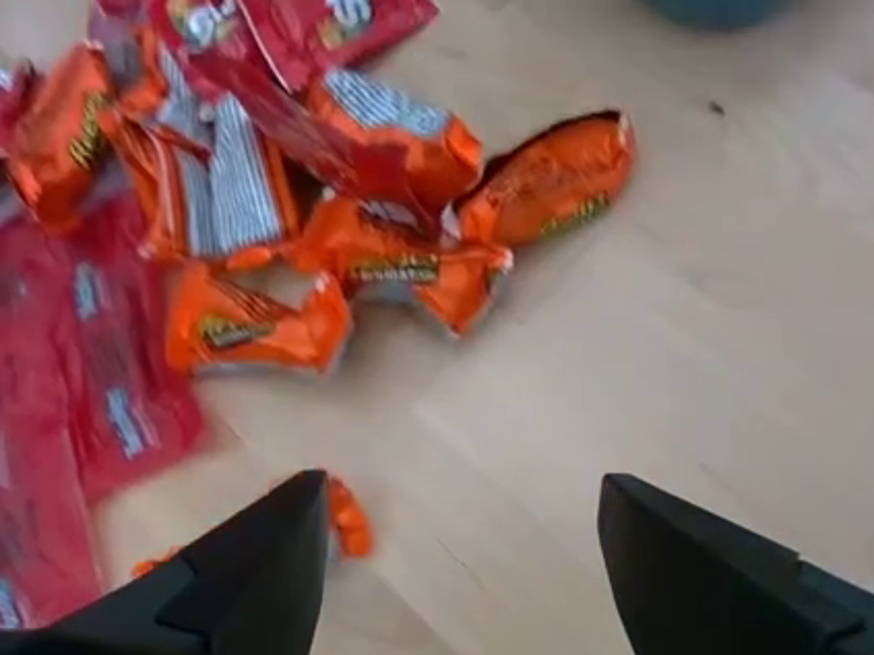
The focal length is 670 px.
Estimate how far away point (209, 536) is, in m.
0.078
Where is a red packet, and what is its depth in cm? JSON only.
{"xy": [13, 529], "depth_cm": 23.6}
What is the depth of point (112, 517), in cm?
23.7
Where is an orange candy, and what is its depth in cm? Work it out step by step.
Location: (550, 184)
Opposite edges: (528, 141), (570, 226)
Size in the image = √((570 - 528)² + (226 - 141)²) = 95 px
Real size ≈ 3.1 cm
Depth = focal length × real size / size in the image = 670 × 3.1 / 95 = 21.9 cm
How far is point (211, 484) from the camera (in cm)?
23.4
